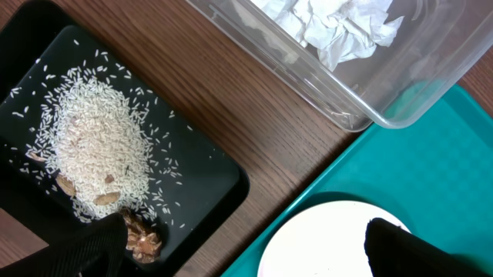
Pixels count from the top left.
the white dish near (316, 246) left-right offset (m; use signs: + is right) = 0.08
gripper tip distance to the black tray near (40, 33) (m) = 0.30
depth to the white dish near (316, 246) (m) = 0.29
